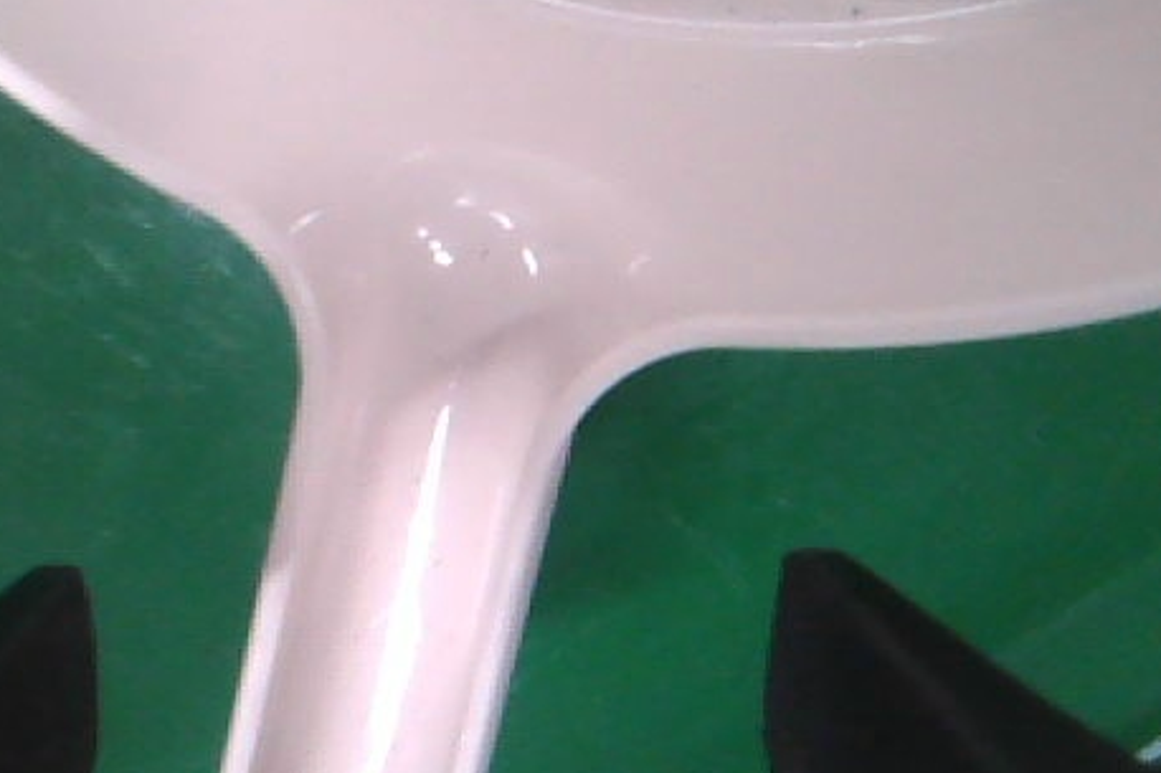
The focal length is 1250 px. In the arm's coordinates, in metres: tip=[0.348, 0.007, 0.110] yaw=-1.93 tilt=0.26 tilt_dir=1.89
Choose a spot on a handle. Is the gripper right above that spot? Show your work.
Handle: pixel (396, 614)
Going straight down, the gripper lands at: (466, 528)
Gap right in the image ≈ -0.007 m
Gap up in the image ≈ -0.012 m
Image right, in the arm's axes = (cos(yaw), sin(yaw)) = (cos(-1.93), sin(-1.93)) = (-0.352, -0.936)
Image up, in the arm's axes = (-sin(yaw), cos(yaw)) = (0.936, -0.352)
Move = gap right * image right + gap up * image up = -0.007 * (-0.352, -0.936) + (-0.012) * (0.936, -0.352) = (-0.009, 0.011) m
New position = tip + move = (0.348, 0.007) + (-0.009, 0.011) = (0.339, 0.018) m
Distance to move = sqrt((-0.009)^2 + 0.011^2) = 0.014 m
Lined up (within 0.02 m)? 0.014 < 0.02, so yes
